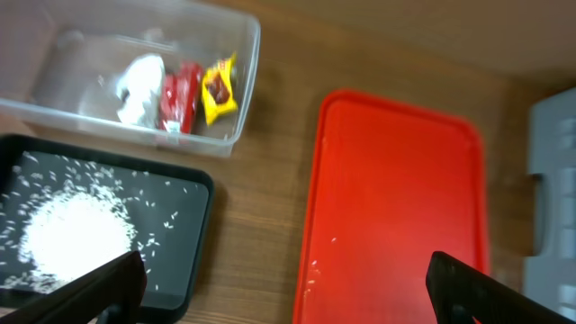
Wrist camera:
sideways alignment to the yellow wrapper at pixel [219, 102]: 4 inches to the left
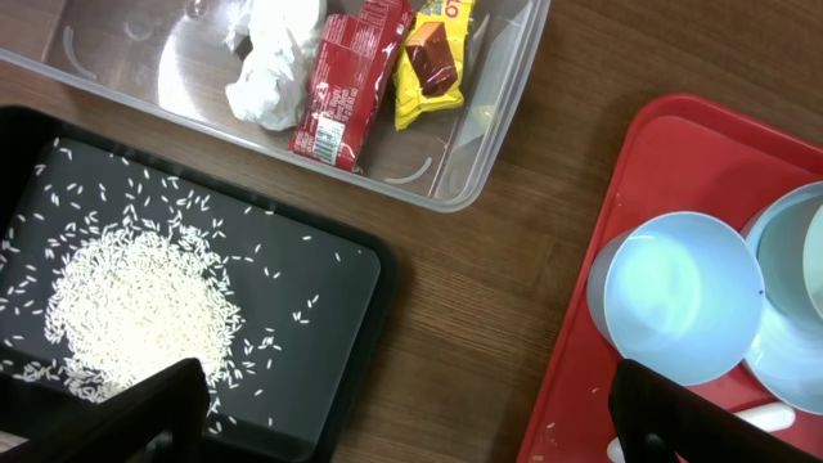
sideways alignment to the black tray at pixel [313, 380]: 3 inches to the left
